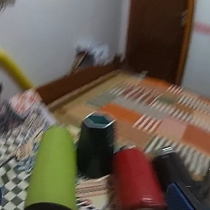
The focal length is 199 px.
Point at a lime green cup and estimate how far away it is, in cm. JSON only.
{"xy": [52, 182], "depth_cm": 22.3}
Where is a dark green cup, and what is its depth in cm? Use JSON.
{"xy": [96, 148], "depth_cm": 30.1}
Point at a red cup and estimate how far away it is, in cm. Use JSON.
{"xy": [137, 188], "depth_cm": 22.9}
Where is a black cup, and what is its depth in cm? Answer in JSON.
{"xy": [172, 168], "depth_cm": 25.9}
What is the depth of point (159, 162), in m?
0.279
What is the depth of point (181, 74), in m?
1.866
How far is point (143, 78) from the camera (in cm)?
133.2
